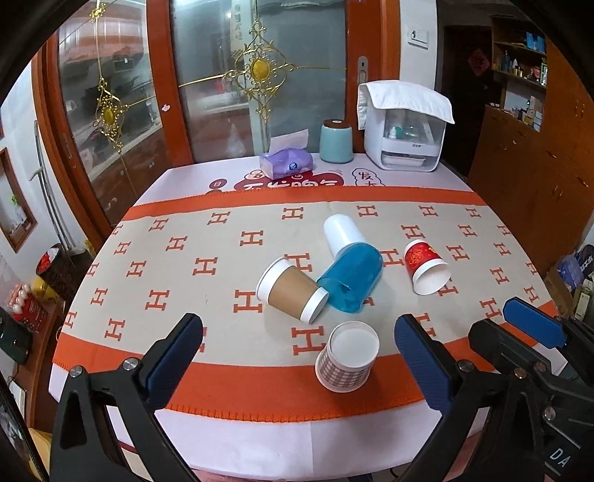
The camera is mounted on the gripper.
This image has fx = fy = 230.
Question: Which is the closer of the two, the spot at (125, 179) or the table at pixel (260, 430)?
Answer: The table at pixel (260, 430) is closest.

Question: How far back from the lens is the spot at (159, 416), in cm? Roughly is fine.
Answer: Roughly 21 cm.

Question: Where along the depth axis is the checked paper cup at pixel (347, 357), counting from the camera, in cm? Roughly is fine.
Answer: Depth: 20 cm.

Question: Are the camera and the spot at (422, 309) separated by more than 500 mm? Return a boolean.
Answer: False

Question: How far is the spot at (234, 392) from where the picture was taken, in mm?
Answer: Roughly 249 mm from the viewpoint.

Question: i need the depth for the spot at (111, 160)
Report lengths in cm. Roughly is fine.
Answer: I'd say 107 cm.

